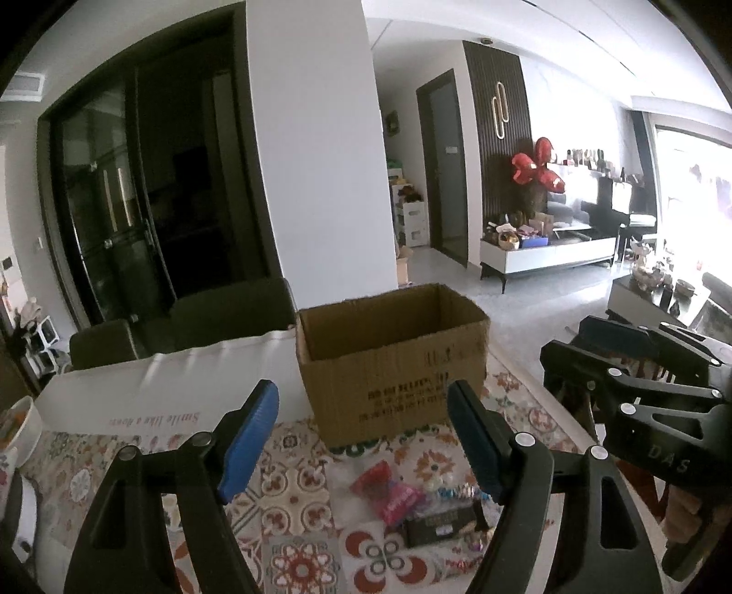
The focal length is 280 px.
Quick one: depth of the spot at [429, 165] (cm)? 302.9 cm
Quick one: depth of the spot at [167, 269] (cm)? 132.3 cm
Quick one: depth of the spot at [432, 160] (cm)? 299.1 cm
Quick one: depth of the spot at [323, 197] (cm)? 124.8 cm
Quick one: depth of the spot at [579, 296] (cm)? 200.5 cm
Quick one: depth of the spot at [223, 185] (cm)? 127.6 cm
